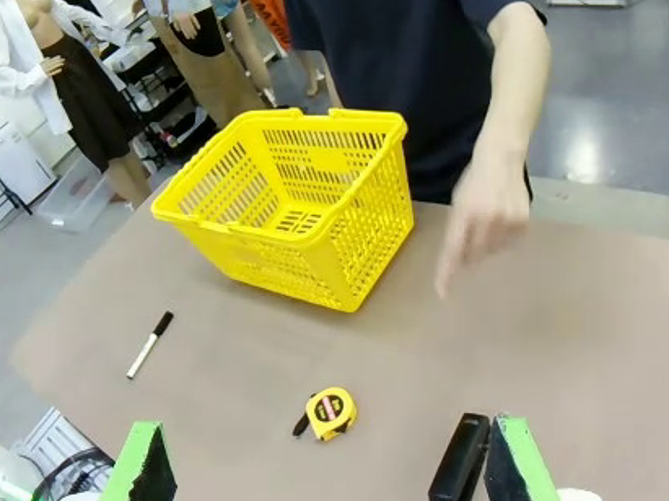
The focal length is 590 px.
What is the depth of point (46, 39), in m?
2.269
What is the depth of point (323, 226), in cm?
68.8
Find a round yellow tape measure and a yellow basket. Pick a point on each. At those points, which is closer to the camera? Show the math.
Round yellow tape measure: pixel (329, 413), depth ≈ 70.3 cm
Yellow basket: pixel (293, 200), depth ≈ 106.0 cm
Comparison: 70.3 < 106.0
Closer to the camera: round yellow tape measure
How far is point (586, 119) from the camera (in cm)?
239.4
